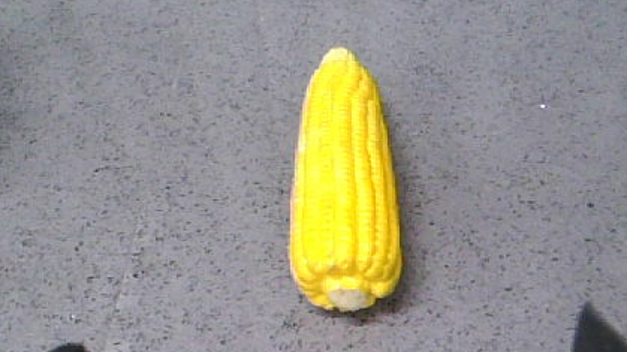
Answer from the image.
How much is the width of the corn at (x=344, y=214)? Reply in plain English. 49 millimeters
How far is the corn at (x=344, y=214) from me, looking through this camera? Reply in plain English. About 328 millimeters from the camera.
